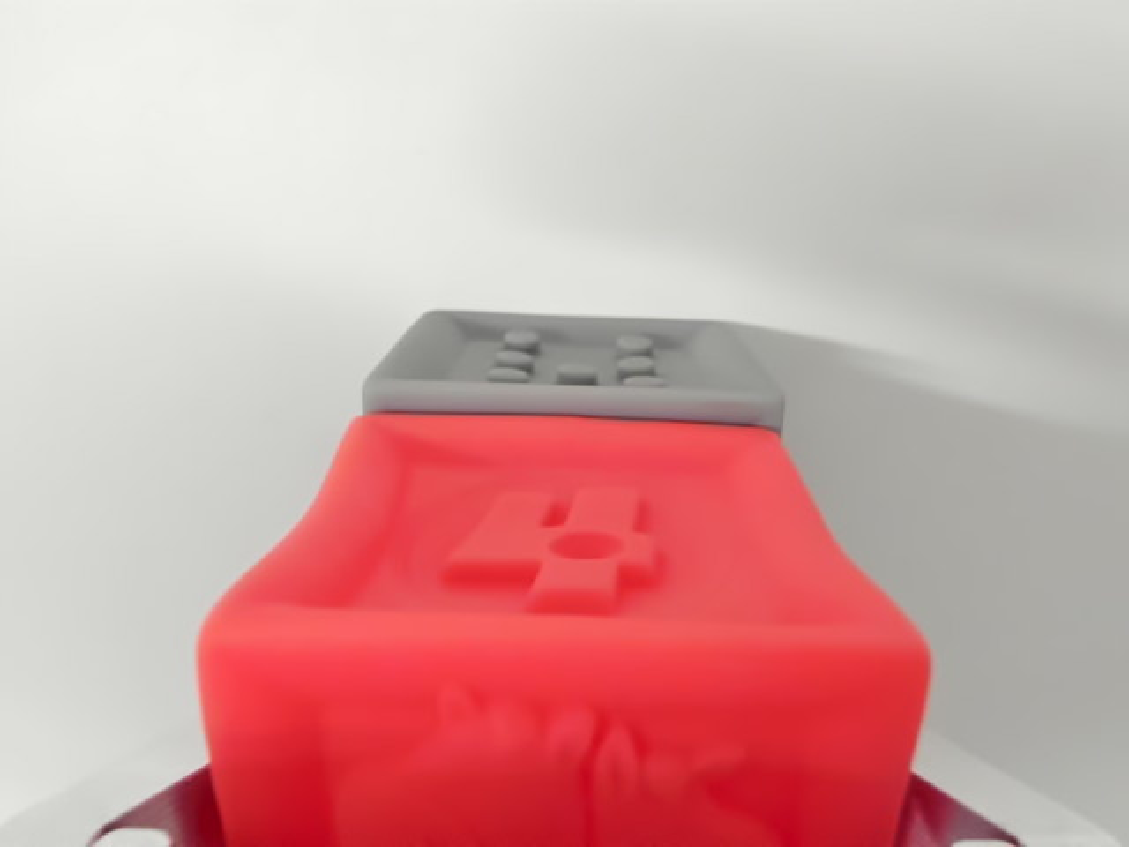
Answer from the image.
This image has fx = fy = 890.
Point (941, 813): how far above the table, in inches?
3.6 inches
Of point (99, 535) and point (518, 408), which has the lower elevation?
point (99, 535)
